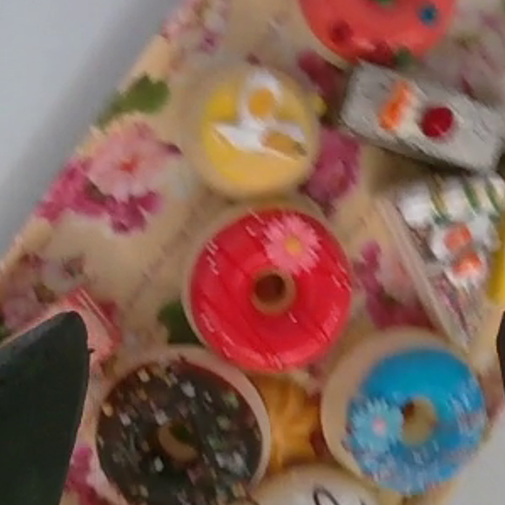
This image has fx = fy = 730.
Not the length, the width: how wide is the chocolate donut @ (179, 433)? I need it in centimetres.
6.4 centimetres
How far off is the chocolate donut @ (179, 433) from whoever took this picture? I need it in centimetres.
27.1 centimetres
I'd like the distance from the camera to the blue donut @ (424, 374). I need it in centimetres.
29.2 centimetres
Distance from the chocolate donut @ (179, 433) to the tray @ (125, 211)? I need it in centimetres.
9.2 centimetres
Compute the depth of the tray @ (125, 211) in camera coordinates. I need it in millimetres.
297 millimetres
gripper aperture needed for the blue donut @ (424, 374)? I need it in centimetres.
6.0 centimetres
